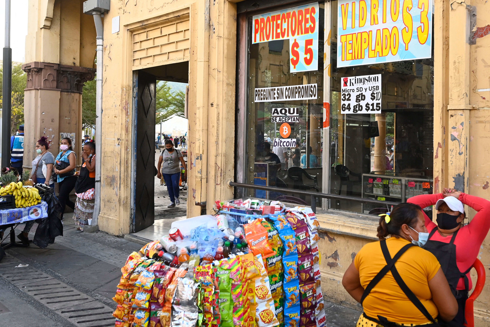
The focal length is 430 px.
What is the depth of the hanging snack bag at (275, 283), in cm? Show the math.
Opposite edges: (275, 273), (279, 297)
Actual size: about 19.1 cm
Size in the image = sqrt((279 - 275)^2 + (297 - 273)^2) = 24 px
Depth = focal length * actual size / size in the image = 430 * 19.1 / 24 = 342.2 cm
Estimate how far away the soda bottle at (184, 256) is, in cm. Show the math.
Opposite edges: (184, 247), (183, 262)
Actual size: about 10.9 cm
Size in the image = sqrt((184 - 183)^2 + (262 - 247)^2) = 15 px
Depth = focal length * actual size / size in the image = 430 * 10.9 / 15 = 312.5 cm
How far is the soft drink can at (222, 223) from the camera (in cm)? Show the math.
Opposite edges: (221, 214), (223, 229)
Actual size: about 13.6 cm
Size in the image = sqrt((223 - 221)^2 + (229 - 214)^2) = 15 px
Depth = focal length * actual size / size in the image = 430 * 13.6 / 15 = 389.9 cm
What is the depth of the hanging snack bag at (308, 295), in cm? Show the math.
Opposite edges: (307, 283), (308, 309)
Actual size: about 22.4 cm
Size in the image = sqrt((308 - 307)^2 + (309 - 283)^2) = 26 px
Depth = focal length * actual size / size in the image = 430 * 22.4 / 26 = 370.5 cm
